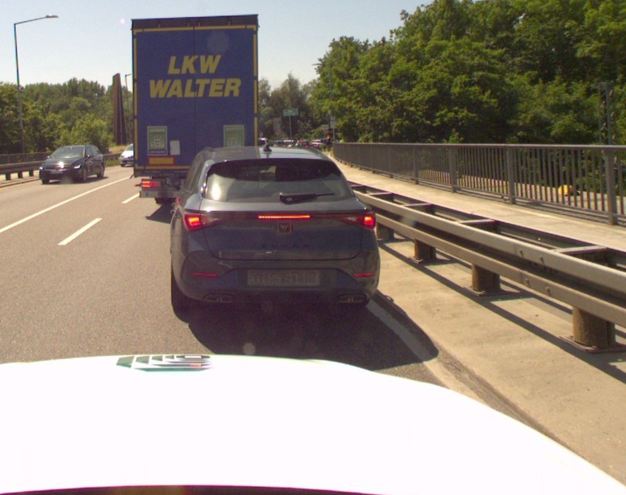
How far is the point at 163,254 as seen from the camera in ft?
24.7

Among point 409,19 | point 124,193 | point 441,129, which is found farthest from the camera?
point 409,19

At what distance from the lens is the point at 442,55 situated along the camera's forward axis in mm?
58401

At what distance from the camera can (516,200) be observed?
441 inches

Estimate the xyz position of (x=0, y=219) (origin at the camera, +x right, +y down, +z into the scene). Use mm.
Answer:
(-6165, -391, 10415)

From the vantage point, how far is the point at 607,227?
8352 millimetres

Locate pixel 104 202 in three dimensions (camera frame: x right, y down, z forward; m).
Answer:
(-5.26, -1.00, 13.88)

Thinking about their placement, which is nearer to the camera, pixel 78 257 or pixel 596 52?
pixel 78 257

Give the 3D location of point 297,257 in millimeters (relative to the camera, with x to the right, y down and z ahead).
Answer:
(-147, 75, 4419)

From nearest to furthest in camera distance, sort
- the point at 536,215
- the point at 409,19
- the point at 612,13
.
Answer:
the point at 536,215, the point at 612,13, the point at 409,19

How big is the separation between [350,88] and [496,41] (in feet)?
76.9

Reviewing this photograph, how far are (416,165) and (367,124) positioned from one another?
30125mm

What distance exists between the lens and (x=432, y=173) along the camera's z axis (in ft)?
46.8

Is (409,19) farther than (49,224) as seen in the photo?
Yes

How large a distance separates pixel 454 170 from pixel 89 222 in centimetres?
756

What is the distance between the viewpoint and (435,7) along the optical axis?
2519 inches

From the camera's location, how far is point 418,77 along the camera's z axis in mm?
50006

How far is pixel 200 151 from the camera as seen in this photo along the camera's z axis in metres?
5.88

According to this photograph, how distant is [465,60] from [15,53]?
3704 cm

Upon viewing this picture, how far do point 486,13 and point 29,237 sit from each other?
67.2 meters

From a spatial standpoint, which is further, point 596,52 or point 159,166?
point 596,52

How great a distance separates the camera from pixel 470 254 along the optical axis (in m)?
5.16

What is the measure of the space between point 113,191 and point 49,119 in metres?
30.4
